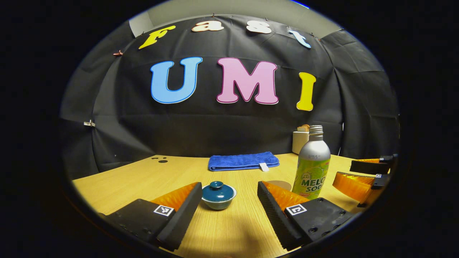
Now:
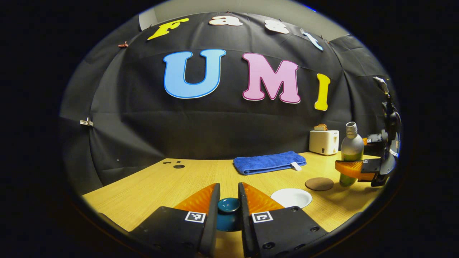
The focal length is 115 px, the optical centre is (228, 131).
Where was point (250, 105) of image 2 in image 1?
[225, 108]
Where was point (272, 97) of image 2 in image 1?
[246, 99]
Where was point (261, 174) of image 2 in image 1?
[226, 172]
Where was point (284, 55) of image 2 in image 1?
[263, 56]
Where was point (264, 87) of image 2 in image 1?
[237, 90]
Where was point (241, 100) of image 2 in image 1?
[216, 103]
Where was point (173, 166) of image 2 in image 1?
[158, 161]
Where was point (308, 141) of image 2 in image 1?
[292, 142]
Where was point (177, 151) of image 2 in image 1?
[165, 149]
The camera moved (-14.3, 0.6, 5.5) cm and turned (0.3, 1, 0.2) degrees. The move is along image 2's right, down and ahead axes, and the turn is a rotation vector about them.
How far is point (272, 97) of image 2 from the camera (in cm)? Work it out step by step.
Same point in image 1: (246, 99)
Lens distortion: too large to triangulate
Depth by eye ≈ 56.1 cm
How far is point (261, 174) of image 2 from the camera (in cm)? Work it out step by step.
Same point in image 1: (226, 172)
Lens distortion: too large to triangulate
Depth by eye ≈ 40.2 cm
